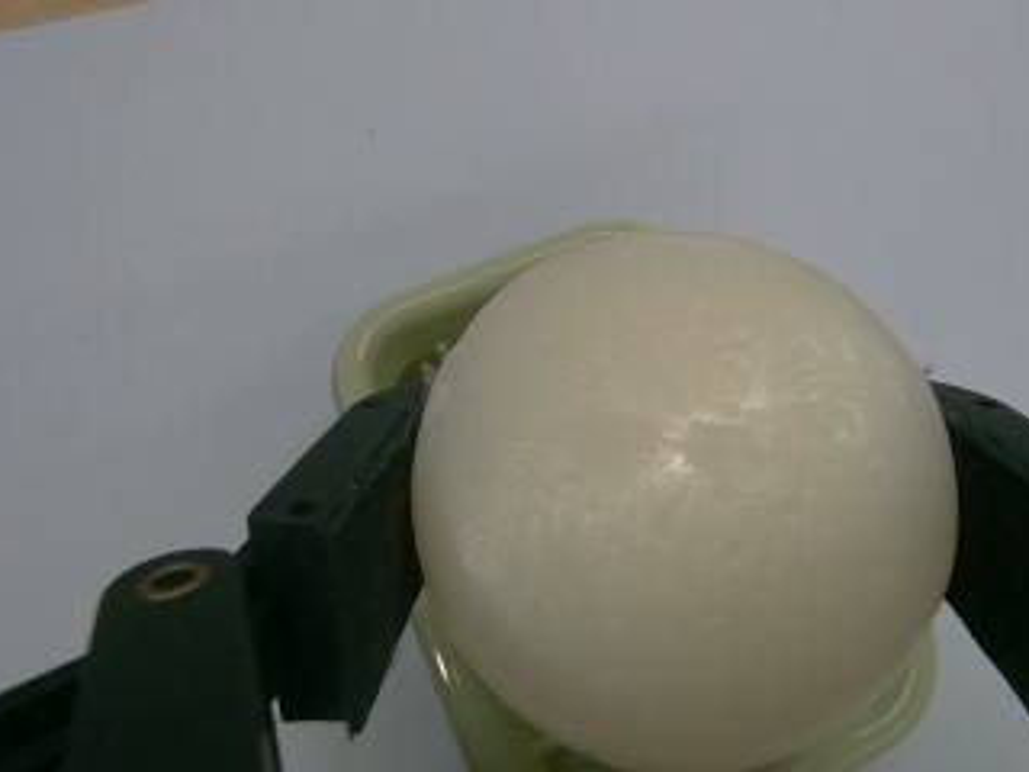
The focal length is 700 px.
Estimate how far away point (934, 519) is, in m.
0.072
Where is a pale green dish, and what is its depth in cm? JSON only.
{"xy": [400, 336], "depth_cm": 15.2}
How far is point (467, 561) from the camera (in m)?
0.068
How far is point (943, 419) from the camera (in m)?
0.084
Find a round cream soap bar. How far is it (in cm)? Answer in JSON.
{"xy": [686, 496], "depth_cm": 6.5}
